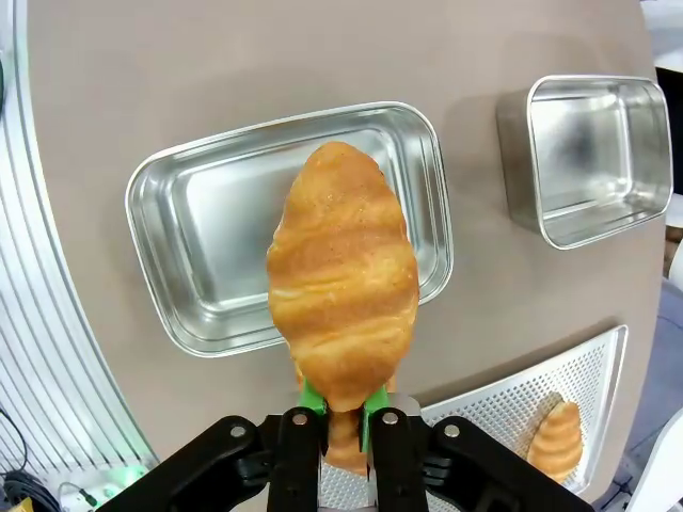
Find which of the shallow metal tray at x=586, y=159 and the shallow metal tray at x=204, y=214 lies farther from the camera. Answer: The shallow metal tray at x=586, y=159
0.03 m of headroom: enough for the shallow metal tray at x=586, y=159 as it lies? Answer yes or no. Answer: No
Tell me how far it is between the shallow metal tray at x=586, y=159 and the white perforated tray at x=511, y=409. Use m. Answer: 0.260 m
